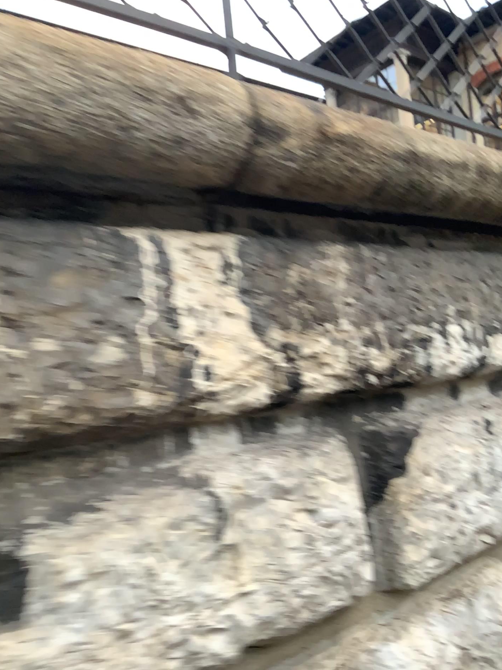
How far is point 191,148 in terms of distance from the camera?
0.90 meters

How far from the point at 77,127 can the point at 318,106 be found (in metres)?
0.51

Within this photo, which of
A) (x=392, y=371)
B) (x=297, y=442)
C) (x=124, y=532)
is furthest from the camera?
(x=392, y=371)

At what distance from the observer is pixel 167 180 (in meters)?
0.94

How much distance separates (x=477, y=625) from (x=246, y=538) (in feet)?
2.23

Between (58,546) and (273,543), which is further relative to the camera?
(273,543)

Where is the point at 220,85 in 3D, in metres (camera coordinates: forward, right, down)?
(0.91, -0.05, -0.41)

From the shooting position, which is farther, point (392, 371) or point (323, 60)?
point (323, 60)

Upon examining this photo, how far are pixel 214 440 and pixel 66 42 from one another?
689 mm

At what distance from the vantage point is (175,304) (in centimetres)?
96

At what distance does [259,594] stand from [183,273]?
1.86 ft

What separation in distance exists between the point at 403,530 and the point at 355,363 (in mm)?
395

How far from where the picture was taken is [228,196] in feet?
3.80

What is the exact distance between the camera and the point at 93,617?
798 millimetres

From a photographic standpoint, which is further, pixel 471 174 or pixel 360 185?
pixel 471 174

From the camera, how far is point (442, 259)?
57.6 inches

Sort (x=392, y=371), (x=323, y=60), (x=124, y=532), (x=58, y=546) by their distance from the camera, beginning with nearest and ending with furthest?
1. (x=58, y=546)
2. (x=124, y=532)
3. (x=392, y=371)
4. (x=323, y=60)

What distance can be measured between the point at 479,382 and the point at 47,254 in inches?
49.4

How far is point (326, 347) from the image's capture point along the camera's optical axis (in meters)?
1.15

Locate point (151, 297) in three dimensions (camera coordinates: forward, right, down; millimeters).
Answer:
(934, -165, -63)

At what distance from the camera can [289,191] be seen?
3.69ft

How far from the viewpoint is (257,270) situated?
3.54 ft

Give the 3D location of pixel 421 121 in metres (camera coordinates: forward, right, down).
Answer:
(1.53, 0.46, -0.58)
